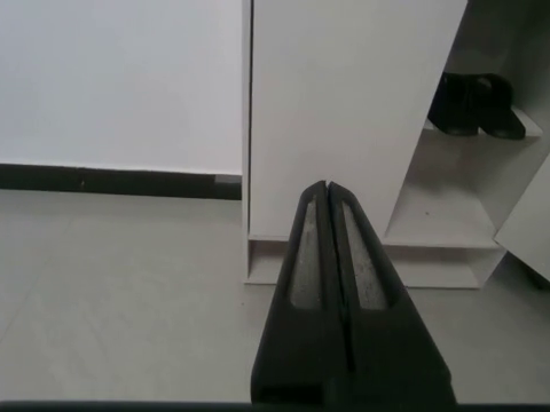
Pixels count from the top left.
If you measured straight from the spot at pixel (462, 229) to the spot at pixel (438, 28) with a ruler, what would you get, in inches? Just about 14.8 in.
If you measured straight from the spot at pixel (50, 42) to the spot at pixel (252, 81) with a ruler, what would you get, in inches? Just about 16.9 in.
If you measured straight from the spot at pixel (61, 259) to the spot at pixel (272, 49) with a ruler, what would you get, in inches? Just about 21.8 in.
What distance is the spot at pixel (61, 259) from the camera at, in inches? Estimated at 27.4 in.
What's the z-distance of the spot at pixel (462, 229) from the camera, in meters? Around 0.636 m.
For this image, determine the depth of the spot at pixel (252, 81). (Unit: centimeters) Its depth is about 41.0 cm.
